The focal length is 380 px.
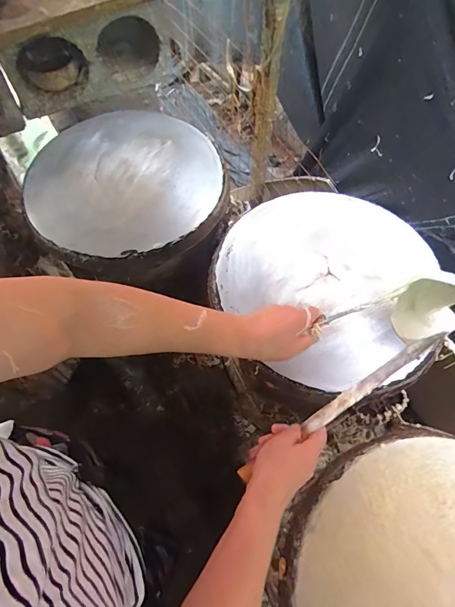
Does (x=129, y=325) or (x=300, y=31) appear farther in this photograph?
(x=300, y=31)

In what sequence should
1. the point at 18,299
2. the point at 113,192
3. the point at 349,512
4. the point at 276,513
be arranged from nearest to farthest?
the point at 18,299 → the point at 276,513 → the point at 349,512 → the point at 113,192

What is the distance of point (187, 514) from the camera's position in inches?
46.95

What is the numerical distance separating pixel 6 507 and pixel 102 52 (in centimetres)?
94.9

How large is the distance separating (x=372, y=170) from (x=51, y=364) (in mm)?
1293

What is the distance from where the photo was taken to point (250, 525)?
397 millimetres

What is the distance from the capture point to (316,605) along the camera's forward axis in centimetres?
42.8

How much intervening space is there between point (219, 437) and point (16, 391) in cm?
71.4

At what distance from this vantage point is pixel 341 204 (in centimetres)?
71.0

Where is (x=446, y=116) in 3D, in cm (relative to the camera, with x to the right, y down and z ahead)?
(61.5, -52.4, 105.8)

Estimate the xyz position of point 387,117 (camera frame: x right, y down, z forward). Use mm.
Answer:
(517, -599, 1219)

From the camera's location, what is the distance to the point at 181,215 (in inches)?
26.33

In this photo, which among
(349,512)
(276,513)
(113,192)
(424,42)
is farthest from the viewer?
(424,42)

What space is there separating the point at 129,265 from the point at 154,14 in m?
0.58

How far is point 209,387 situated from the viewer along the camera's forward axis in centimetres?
139.2

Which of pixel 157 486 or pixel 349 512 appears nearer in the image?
pixel 349 512

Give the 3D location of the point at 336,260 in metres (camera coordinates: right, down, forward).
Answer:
(0.182, -0.072, 0.631)

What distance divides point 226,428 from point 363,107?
3.924ft

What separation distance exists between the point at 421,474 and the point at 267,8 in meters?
1.03

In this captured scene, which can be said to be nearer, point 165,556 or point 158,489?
point 165,556

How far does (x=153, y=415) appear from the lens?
1.35 meters

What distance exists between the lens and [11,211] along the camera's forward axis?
1.01 m

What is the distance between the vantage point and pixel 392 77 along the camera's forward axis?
1159 millimetres
